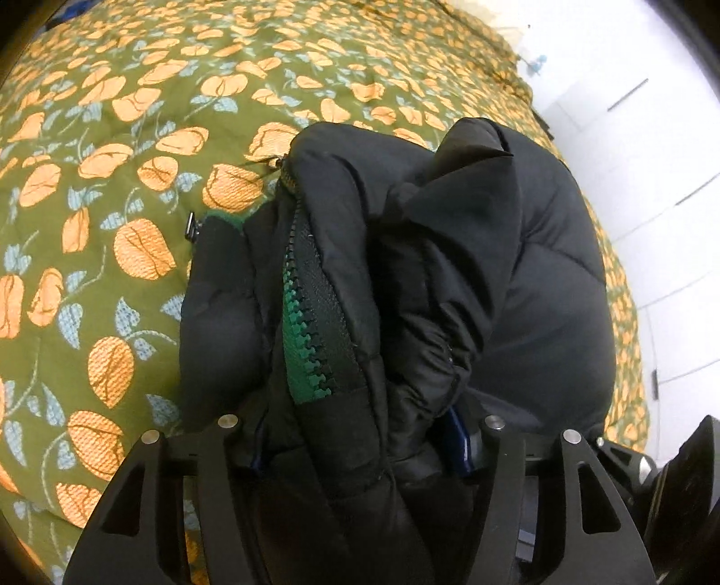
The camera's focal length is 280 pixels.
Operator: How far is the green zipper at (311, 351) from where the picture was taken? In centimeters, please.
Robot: 7.4
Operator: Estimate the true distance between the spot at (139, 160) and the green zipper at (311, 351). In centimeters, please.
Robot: 15.0
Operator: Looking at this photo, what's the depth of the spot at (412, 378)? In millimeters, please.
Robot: 79
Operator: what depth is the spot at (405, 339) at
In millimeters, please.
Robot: 84
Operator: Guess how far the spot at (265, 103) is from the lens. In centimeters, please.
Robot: 15.5
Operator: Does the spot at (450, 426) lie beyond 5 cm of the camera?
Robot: yep
